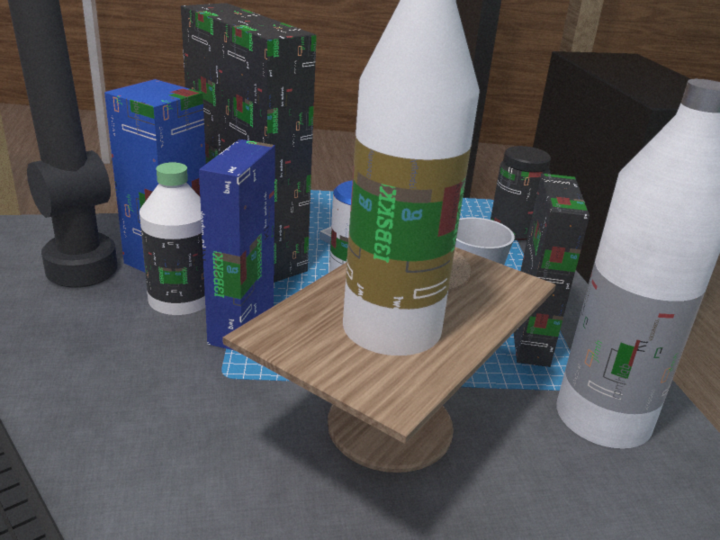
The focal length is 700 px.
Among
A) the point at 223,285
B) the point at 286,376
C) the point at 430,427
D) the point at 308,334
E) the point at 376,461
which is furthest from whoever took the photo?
the point at 223,285

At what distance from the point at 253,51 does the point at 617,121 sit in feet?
4.834

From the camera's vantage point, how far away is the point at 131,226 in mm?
798

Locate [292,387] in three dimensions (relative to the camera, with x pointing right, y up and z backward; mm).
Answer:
(-64, -111, -661)

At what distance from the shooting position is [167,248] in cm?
71.0

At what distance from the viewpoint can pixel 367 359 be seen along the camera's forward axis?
0.498 meters

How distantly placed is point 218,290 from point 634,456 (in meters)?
0.407

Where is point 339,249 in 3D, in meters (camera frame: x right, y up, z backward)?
(-0.022, 0.022, -0.775)

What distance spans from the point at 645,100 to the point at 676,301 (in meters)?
1.453

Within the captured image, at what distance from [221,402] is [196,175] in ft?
0.918

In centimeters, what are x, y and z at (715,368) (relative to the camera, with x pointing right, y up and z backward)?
(117.8, -32.7, -232.4)

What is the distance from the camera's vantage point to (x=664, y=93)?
1903mm

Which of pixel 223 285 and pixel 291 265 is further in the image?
pixel 291 265

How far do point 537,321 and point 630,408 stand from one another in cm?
12.8

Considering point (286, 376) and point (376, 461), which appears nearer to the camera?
point (286, 376)

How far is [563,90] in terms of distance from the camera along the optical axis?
2.204 m

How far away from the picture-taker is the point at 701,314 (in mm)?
2615

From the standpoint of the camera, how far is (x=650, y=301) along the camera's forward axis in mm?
545

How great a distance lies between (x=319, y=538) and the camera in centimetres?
51.6

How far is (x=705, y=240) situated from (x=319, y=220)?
552 millimetres

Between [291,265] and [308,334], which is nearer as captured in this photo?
[308,334]

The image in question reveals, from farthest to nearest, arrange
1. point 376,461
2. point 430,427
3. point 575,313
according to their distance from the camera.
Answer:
point 575,313, point 430,427, point 376,461

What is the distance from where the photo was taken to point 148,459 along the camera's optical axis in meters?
0.571
